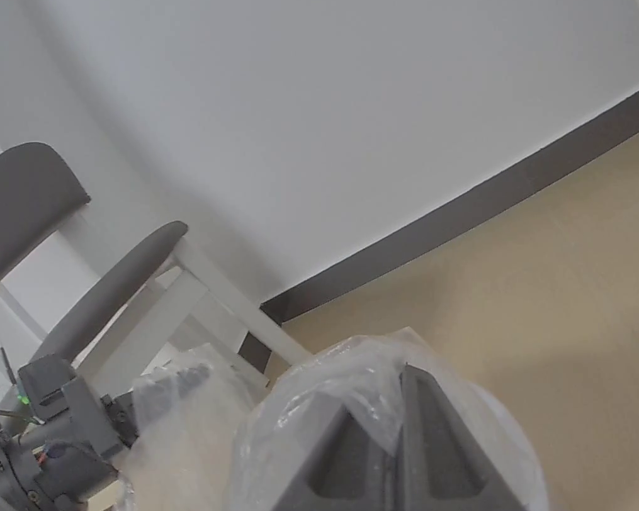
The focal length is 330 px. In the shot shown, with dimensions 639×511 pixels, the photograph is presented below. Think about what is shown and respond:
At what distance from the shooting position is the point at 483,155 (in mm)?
598

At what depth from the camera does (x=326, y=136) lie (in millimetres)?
657

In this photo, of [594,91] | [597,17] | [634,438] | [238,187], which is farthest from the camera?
[238,187]

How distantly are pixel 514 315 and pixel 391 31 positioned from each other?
1.812 feet

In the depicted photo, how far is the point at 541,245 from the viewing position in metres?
0.51

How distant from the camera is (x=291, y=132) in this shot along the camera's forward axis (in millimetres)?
669

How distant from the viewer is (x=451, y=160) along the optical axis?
2.043ft

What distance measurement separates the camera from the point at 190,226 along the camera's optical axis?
0.89 metres

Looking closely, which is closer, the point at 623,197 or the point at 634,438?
the point at 634,438

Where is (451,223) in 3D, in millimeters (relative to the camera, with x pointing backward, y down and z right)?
(-706, -69, 301)

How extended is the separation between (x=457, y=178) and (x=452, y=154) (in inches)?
2.24

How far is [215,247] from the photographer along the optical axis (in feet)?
2.98

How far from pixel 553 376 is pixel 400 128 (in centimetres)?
51.9

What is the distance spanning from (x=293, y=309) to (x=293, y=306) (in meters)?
0.02

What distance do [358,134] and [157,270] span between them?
0.46 m

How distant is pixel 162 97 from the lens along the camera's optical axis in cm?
68.9

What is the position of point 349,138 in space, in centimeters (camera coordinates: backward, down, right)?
(-64.8, -24.1, 5.8)

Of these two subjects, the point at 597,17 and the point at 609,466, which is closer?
the point at 609,466

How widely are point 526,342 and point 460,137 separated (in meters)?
0.41

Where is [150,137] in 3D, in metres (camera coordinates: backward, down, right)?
(-0.757, -0.275, -0.434)

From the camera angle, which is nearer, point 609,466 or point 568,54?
point 609,466

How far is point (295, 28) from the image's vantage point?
54.0 centimetres

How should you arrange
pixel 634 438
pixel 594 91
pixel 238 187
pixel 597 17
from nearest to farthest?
pixel 634 438 < pixel 597 17 < pixel 594 91 < pixel 238 187
